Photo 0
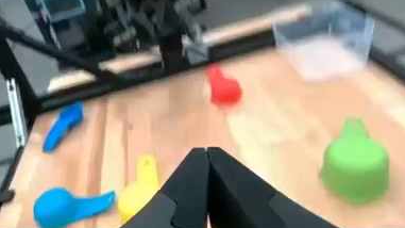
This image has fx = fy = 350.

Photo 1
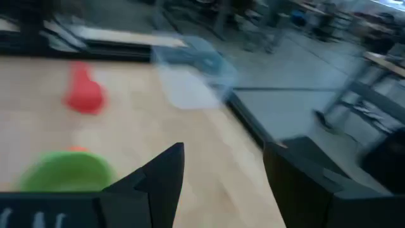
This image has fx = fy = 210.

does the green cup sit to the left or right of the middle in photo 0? Right
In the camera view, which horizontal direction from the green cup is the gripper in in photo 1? Right
